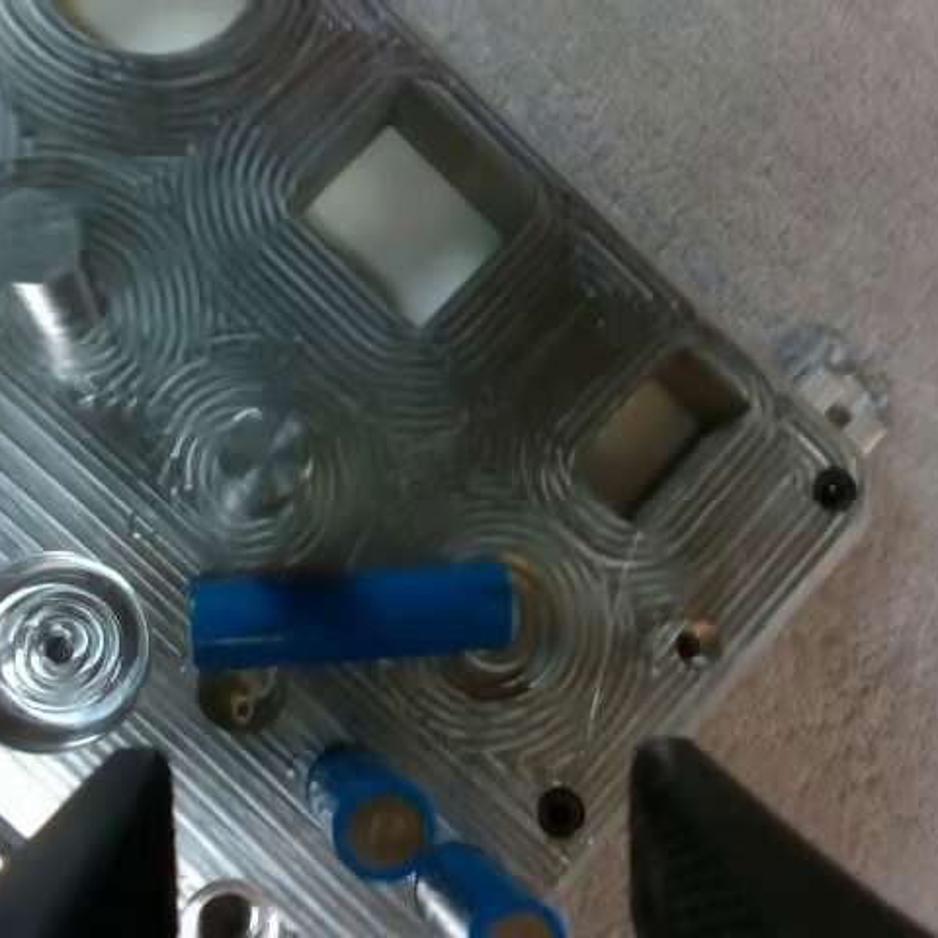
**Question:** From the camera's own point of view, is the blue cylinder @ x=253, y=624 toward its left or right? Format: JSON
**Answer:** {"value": "left"}

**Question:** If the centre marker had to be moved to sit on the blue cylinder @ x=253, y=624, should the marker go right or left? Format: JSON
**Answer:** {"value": "left"}

